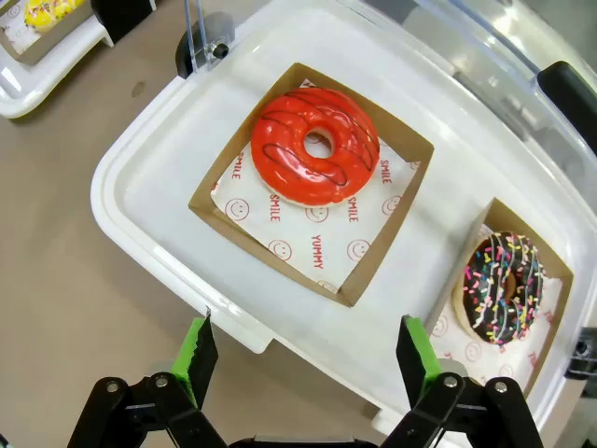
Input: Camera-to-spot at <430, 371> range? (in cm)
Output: 9.7
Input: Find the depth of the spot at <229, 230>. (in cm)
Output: 23.5
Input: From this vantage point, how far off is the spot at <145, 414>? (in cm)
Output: 8.7
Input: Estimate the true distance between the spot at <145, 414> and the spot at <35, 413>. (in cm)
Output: 24.0
